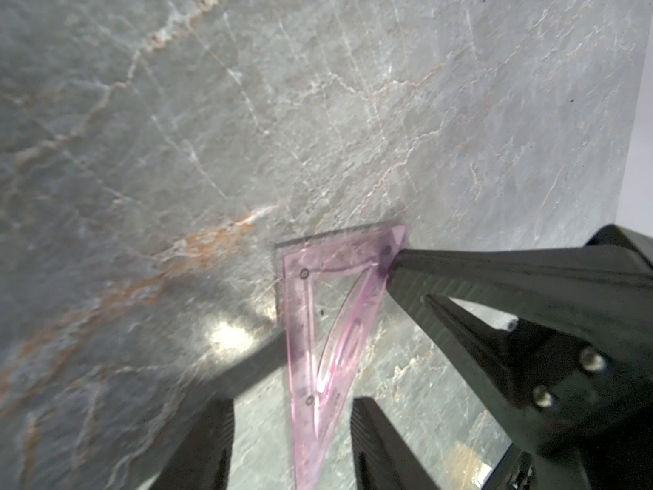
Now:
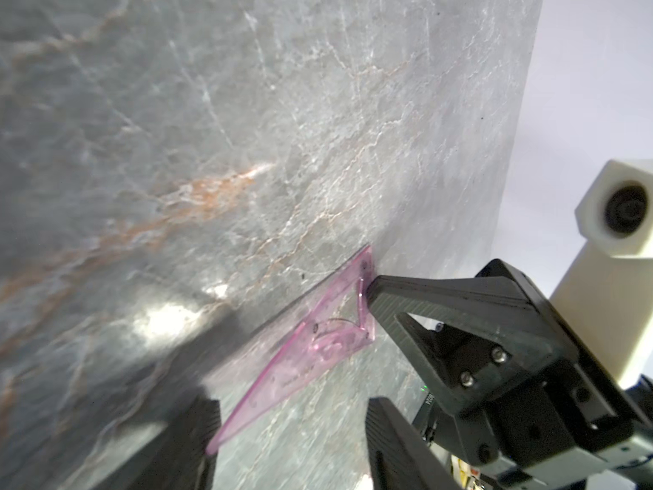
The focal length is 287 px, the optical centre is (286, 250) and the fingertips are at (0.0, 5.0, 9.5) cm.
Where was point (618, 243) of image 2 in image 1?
out of view
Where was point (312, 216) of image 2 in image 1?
[329, 251]
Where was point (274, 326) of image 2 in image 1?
[289, 366]
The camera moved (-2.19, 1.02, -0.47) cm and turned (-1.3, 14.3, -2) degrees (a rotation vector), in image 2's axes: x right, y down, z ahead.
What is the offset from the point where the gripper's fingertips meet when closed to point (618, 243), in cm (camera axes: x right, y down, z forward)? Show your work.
Same point in image 1: out of view, so can't triangulate
Estimated depth ≈ 10.8 cm
Right of the camera = (x - centre x) × depth / focal length = (618 - 286) × 10.8 / 287 = 12.5 cm
Down from the camera = (y - centre y) × depth / focal length = (243 - 250) × 10.8 / 287 = -0.3 cm
From the fingertips = (right, down, depth) - fingertips = (12.5, -0.3, 10.8) - (0.0, 5.0, 9.5) = (12.5, -5.3, 1.3) cm
Between the fingers? no
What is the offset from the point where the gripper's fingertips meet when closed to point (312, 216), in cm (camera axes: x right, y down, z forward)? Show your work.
Same point in image 1: (329, 251)
Lens distortion: small
With the camera's turn undone = (329, 251) rotated by (1.3, -14.3, 2) degrees = (257, 245)
Parallax in x = 257 - 312 = -55 px
Pixels from centre = 257 - 286 = -29 px
Depth = (focal length × move right - pixels from centre × move ahead) / parallax = (287 × (-2.19) - (-29) × (-0.47)) / (-55) = (-628.53 - 13.63) / (-55) = -642.16 / (-55) = 11.7 cm
Right of the camera = (x - centre x) × depth / focal length = (312 - 286) × 11.7 / 287 = 1.1 cm
Down from the camera = (y - centre y) × depth / focal length = (216 - 250) × 11.7 / 287 = -1.4 cm
From the fingertips = (right, down, depth) - fingertips = (1.1, -1.4, 11.7) - (0.0, 5.0, 9.5) = (1.1, -6.4, 2.2) cm
Between the fingers? no
